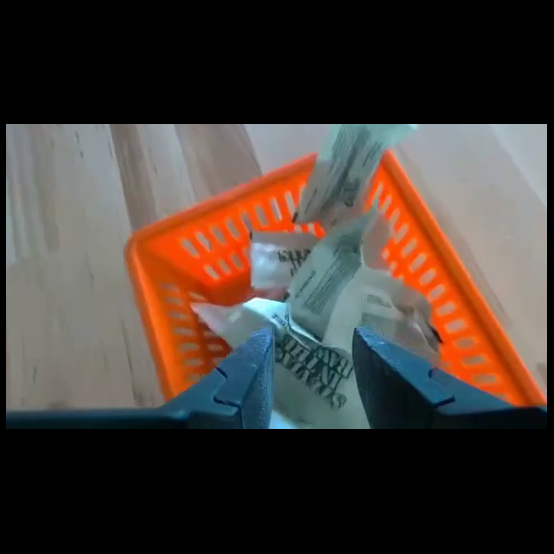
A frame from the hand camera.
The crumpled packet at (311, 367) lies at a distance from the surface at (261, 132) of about 0.16 meters.
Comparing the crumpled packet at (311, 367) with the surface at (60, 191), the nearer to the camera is the crumpled packet at (311, 367).
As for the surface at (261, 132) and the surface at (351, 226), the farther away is the surface at (261, 132).
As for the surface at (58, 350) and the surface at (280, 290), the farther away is the surface at (58, 350).
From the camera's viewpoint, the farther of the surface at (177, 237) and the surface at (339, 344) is the surface at (177, 237).
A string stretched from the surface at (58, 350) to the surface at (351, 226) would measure 0.18 meters.
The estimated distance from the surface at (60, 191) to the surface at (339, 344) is 0.22 meters.
